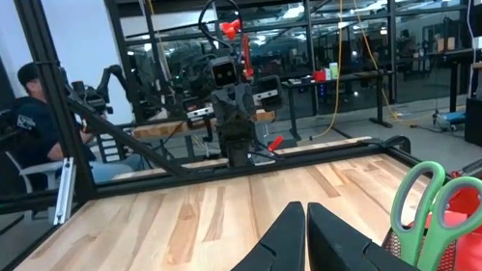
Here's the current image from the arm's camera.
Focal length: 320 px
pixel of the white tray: Not found.
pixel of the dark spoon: Can't see any dark spoon.
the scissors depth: 0.263 m.
